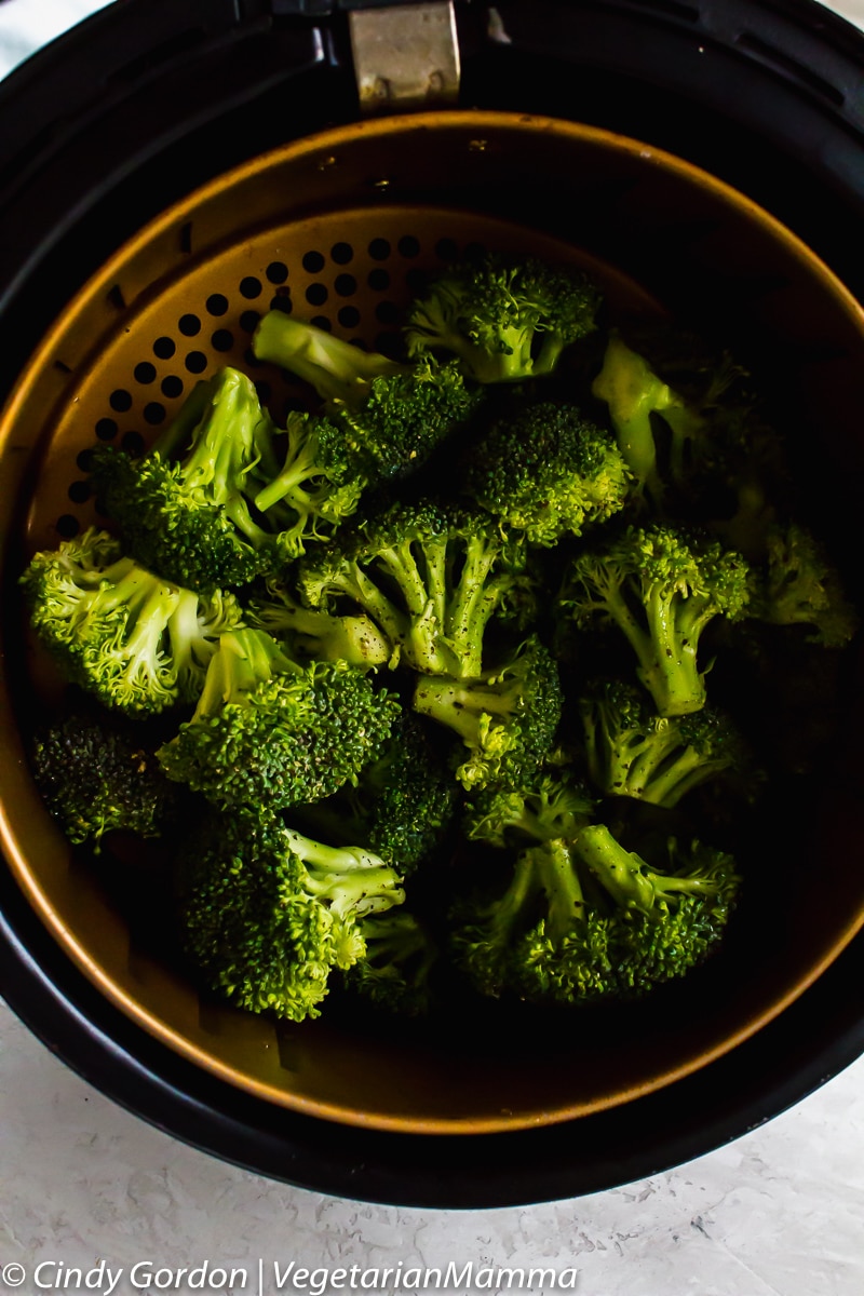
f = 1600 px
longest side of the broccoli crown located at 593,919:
0.07 m
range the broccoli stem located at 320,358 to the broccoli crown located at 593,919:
0.15 m
